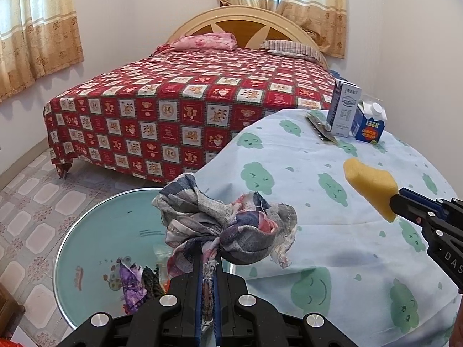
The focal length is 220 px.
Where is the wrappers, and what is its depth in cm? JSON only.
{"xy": [131, 283], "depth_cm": 31.6}
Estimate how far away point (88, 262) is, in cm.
29.2
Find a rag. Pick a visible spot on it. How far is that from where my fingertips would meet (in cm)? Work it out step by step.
Where the fingertips would meet: pixel (206, 261), depth ≈ 13.1 cm
Rag: pixel (224, 225), depth ≈ 11.8 cm
Forward = object depth - fingertip depth = 11.8 - 13.1 = -1.3 cm
Right of the fingertips ≈ 1.0 cm
Down from the fingertips ≈ -2.4 cm
Total distance = sqrt(forward^2 + right^2 + down^2) = sqrt((-1.3)^2 + 1.0^2 + (-2.4)^2) = 2.9 cm
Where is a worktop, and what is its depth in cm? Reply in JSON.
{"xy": [331, 198], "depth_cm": 28.3}
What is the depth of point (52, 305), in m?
0.716
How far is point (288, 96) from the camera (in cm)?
62.5
